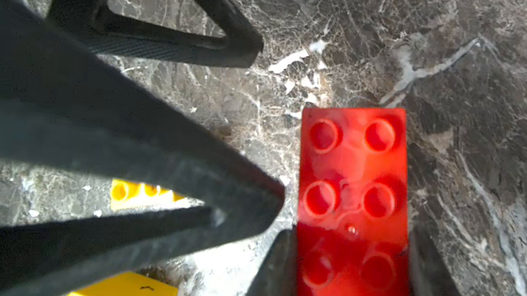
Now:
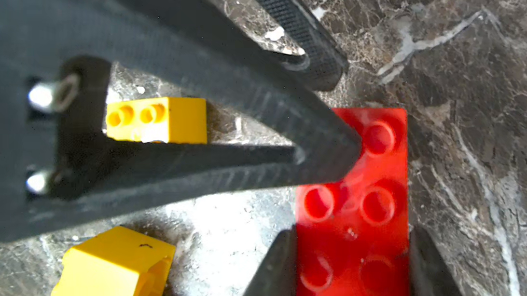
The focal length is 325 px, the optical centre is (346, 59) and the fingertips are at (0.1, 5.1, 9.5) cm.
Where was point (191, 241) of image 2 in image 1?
[194, 282]
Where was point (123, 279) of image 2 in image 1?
out of view
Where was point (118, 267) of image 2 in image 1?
out of view
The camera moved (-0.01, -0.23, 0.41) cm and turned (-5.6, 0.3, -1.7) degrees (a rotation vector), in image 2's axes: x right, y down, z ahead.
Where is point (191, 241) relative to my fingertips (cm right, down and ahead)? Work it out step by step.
Match in image 1: (194, 282)
Lens distortion: small
With the camera's turn undone = (194, 282) rotated by (5.6, -0.3, 1.7) degrees = (195, 234)
Disparity in y = 234 - 241 = -7 px, too small to triangulate
Estimated depth ≈ 18.9 cm
Right of the camera ≈ -9.0 cm
Down from the camera ≈ 9.8 cm
From the fingertips = (right, down, depth) - fingertips = (-9.0, 9.8, 18.9) - (0.1, 5.1, 9.5) = (-9.1, 4.7, 9.4) cm
Would closing now pinch that exact spot? no
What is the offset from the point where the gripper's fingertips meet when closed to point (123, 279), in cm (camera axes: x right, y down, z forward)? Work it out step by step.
Match in image 1: out of view, so can't triangulate
Estimated depth ≈ 15.8 cm
Right of the camera ≈ -10.9 cm
Down from the camera ≈ 10.0 cm
From the fingertips = (right, down, depth) - fingertips = (-10.9, 10.0, 15.8) - (0.1, 5.1, 9.5) = (-11.0, 4.9, 6.3) cm
Would closing now pinch that exact spot? no
